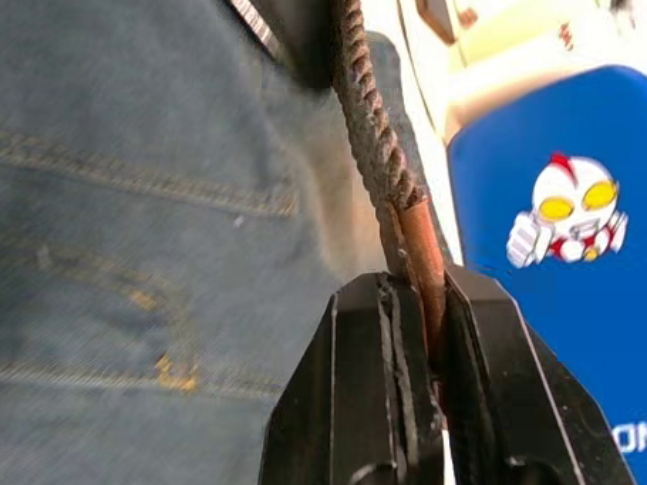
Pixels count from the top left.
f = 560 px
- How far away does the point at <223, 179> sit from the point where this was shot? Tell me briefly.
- Maybe 27.6 cm.
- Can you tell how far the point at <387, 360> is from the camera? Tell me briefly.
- 6.7 cm from the camera.
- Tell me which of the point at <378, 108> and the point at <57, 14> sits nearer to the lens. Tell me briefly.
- The point at <378, 108> is in front.
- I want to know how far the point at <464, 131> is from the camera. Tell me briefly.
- 52.4 cm or so.
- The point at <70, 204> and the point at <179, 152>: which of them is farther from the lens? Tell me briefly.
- The point at <179, 152> lies farther out.
